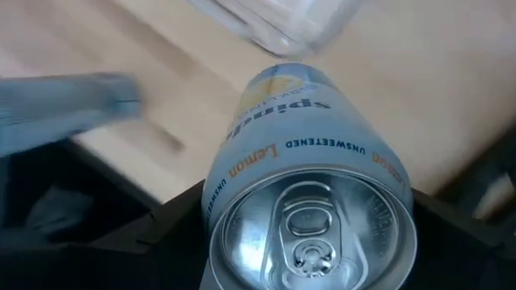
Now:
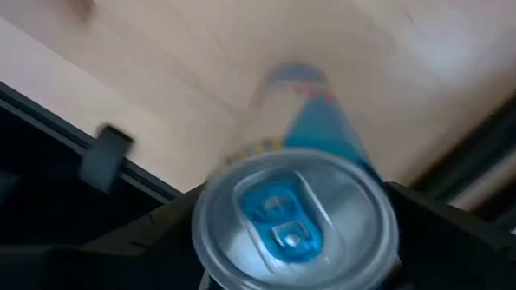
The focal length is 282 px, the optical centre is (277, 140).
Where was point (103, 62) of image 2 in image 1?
[181, 175]
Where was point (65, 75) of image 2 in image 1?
[160, 180]
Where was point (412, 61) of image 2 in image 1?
hidden
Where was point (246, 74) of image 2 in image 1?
hidden
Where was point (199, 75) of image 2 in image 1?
hidden
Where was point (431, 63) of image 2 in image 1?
hidden
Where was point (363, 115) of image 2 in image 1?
hidden
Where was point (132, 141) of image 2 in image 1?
hidden
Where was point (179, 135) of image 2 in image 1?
hidden
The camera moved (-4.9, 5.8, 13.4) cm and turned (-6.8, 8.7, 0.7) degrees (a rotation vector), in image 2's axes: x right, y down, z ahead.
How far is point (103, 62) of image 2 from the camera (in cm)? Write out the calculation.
Same point in image 1: (181, 175)
Lens distortion: small
With the camera's turn undone = (181, 175) rotated by (6.8, -8.7, -0.7) degrees = (131, 144)
Disparity in y = 144 − 62 = 82 px
Pixels from centre = 144 − 140 = 4 px
Depth = (focal length × move down − pixels from centre × move ahead) / disparity = (282 × 5.8 − 4 × 13.4) / 82 = (1635.6 − 53.6) / 82 = 1582 / 82 = 19.3 cm
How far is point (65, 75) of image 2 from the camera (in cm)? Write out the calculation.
Same point in image 1: (160, 180)
Lens distortion: small
With the camera's turn undone = (160, 180) rotated by (6.8, -8.7, -0.7) degrees = (108, 150)
Disparity in y = 150 − 75 = 75 px
Pixels from centre = 150 − 140 = 10 px
Depth = (focal length × move down − pixels from centre × move ahead) / disparity = (282 × 5.8 − 10 × 13.4) / 75 = (1635.6 − 134) / 75 = 1501.6 / 75 = 20.0 cm
